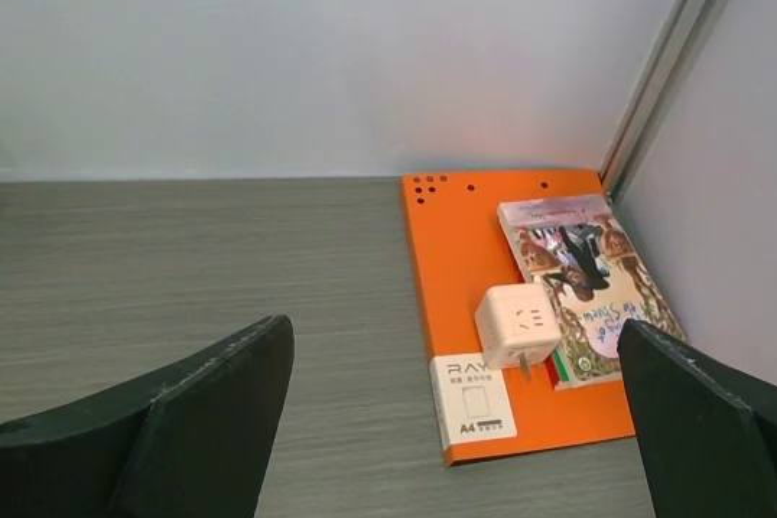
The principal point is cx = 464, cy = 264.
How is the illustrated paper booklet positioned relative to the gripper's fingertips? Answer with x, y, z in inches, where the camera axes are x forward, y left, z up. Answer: (16.6, -4.3, 1.5)
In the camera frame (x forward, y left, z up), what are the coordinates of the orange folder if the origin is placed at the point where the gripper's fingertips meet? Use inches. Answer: (16.8, 0.1, 1.2)
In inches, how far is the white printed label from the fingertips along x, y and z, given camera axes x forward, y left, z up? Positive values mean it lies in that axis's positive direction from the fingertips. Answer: (13.5, -0.3, -3.6)
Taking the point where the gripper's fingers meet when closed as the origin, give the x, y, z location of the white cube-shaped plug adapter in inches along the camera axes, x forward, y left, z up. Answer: (13.0, -1.8, -1.0)
